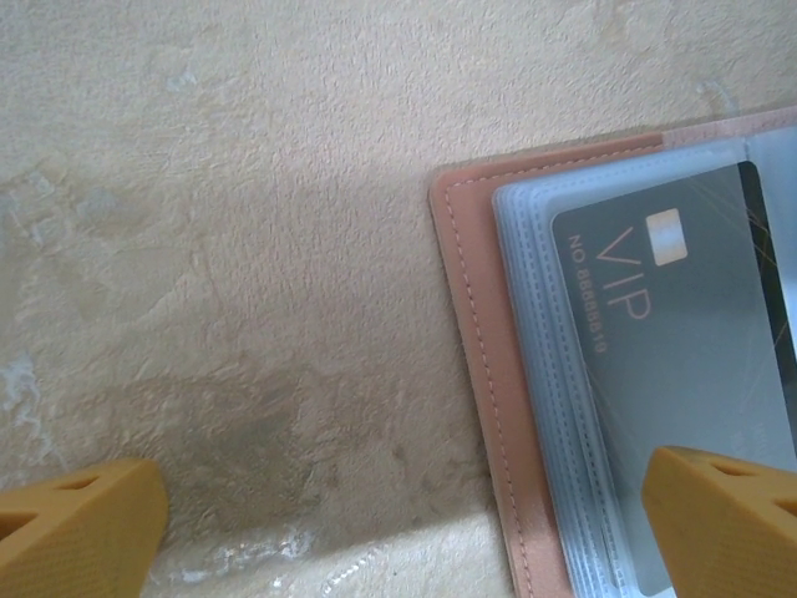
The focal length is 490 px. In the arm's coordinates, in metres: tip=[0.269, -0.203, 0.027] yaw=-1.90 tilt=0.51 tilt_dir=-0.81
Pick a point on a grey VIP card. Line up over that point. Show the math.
Grey VIP card: at (670, 267)
Going straight down, the gripper lands at: (383, 452)
Gap right in the image ≈ 0.060 m
Gap up in the image ≈ 0.041 m
Image right, in the arm's axes = (cos(yaw), sin(yaw)) = (cos(-1.90), sin(-1.90)) = (-0.323, -0.946)
Image up, in the arm's axes = (-sin(yaw), cos(yaw)) = (0.946, -0.323)
Move = gap right · image right + gap up · image up = 0.060 · (-0.323, -0.946) + 0.041 · (0.946, -0.323) = (0.019, -0.070) m
New position = tip + move = (0.269, -0.203) + (0.019, -0.070) = (0.288, -0.273) m
Distance to move = √(0.019² + (-0.070)²) = 0.073 m
Lined up before the move (within 0.02 m)? 0.073 ≥ 0.02, so no
